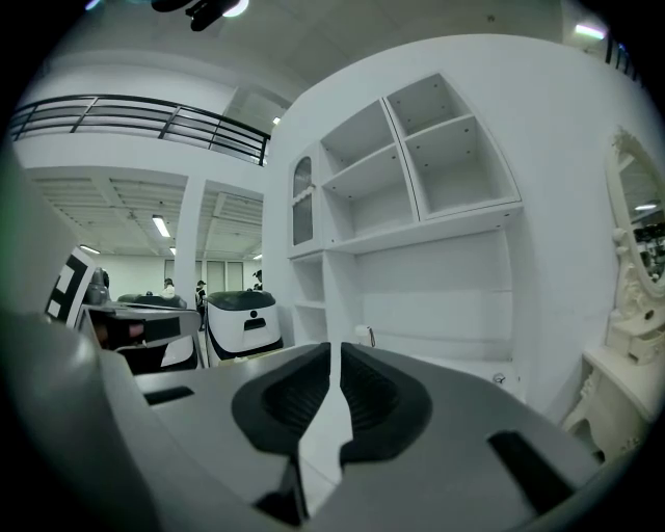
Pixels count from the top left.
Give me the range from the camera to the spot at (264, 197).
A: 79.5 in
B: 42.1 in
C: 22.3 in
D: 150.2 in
A
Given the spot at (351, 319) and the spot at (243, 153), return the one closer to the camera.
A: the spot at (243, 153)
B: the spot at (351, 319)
B
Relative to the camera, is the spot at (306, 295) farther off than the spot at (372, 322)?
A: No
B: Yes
B
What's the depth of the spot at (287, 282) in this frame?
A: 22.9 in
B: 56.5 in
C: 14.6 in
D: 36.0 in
B
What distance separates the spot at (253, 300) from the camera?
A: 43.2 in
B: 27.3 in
A
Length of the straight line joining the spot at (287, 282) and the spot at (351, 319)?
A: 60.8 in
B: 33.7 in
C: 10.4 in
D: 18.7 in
B
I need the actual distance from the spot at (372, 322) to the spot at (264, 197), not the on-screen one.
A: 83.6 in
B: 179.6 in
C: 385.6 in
A
